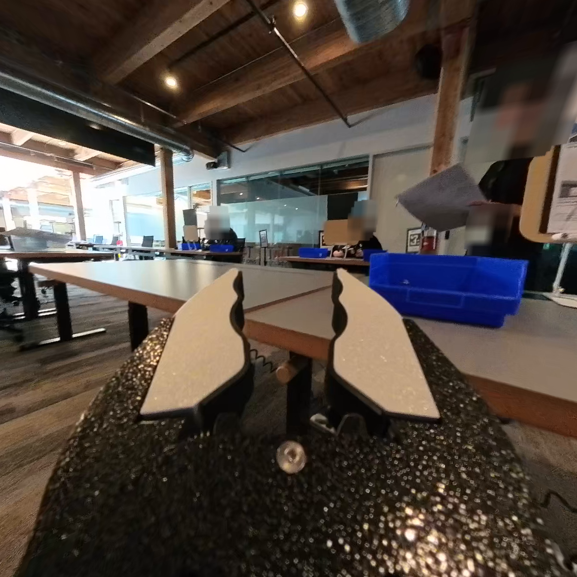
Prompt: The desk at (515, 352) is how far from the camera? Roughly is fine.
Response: 1 ft.

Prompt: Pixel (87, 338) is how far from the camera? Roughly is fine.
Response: 7 ft.

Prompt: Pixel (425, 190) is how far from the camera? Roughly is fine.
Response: 4 ft.

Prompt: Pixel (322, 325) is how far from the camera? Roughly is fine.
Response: 1 ft.

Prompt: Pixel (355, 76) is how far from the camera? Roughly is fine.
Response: 12 ft.

